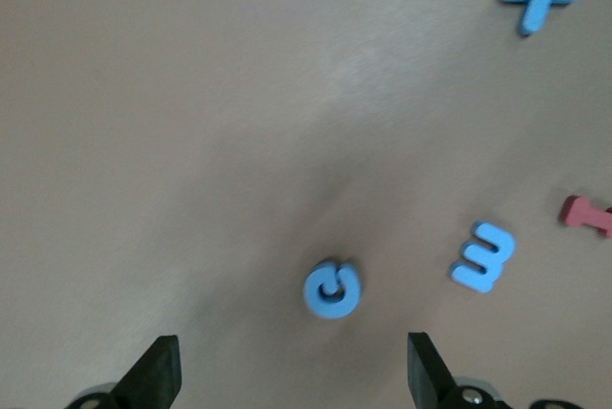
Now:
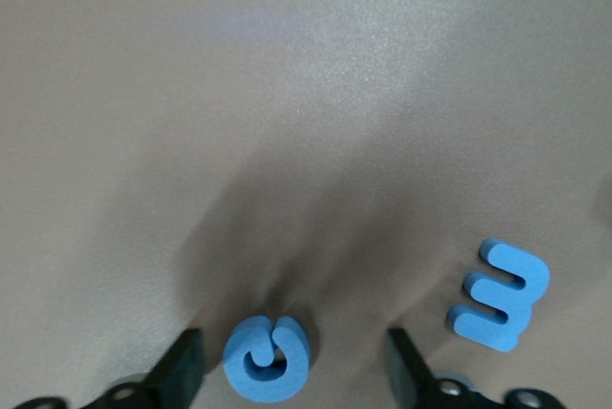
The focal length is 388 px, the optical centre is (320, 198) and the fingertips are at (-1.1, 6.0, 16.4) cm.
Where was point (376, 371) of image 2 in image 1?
[402, 303]
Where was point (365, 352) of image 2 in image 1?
[395, 290]
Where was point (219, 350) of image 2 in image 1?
[299, 282]
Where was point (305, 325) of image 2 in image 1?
[358, 269]
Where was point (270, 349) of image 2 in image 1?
[335, 283]
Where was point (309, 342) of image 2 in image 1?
[360, 280]
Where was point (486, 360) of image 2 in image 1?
[471, 299]
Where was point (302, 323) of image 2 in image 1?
[356, 268]
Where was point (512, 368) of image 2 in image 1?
[487, 305]
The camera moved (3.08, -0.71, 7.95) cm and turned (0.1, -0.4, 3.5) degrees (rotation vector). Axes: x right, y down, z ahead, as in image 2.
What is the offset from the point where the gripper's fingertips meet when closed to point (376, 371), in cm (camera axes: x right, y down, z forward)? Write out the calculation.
Match in image 1: (402, 303)
Lens distortion: small
With the camera's turn undone = (402, 303) rotated by (-0.1, 0.4, -3.5) degrees = (411, 299)
Parallax in y = 299 - 371 = -72 px
Pixels from centre = 299 - 198 = 101 px
Depth = (focal length * move down - pixels from centre * move ahead) / parallax = (388 * (-0.71) - 101 * 7.95) / (-72) = (-275.48 - 802.95) / (-72) = -1078.43 / (-72) = 15.0 cm
Right of the camera = (x - centre x) * depth / focal length = (376 - 320) * 15.0 / 388 = 2.2 cm
Down from the camera = (y - centre y) * depth / focal length = (371 - 198) * 15.0 / 388 = 6.7 cm
From the fingertips = (right, down, depth) - fingertips = (2.2, 6.7, 15.0) - (-1.1, 6.0, 16.4) = (3.3, 0.7, -1.4) cm
Would closing now pinch that exact spot? maybe
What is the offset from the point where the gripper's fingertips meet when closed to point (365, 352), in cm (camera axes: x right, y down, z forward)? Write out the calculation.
Match in image 1: (395, 290)
Lens distortion: small
With the camera's turn undone = (395, 290) rotated by (-0.1, 0.4, -3.5) degrees = (403, 286)
Parallax in y = 286 - 352 = -66 px
Pixels from centre = 286 - 198 = 88 px
Depth = (focal length * move down - pixels from centre * move ahead) / parallax = (388 * (-0.71) - 88 * 7.95) / (-66) = (-275.48 - 699.6) / (-66) = -975.08 / (-66) = 14.8 cm
Right of the camera = (x - centre x) * depth / focal length = (365 - 320) * 14.8 / 388 = 1.7 cm
Down from the camera = (y - centre y) * depth / focal length = (352 - 198) * 14.8 / 388 = 5.9 cm
From the fingertips = (right, down, depth) - fingertips = (1.7, 5.9, 14.8) - (-1.1, 6.0, 16.4) = (2.8, -0.1, -1.6) cm
Would closing now pinch that exact spot? maybe
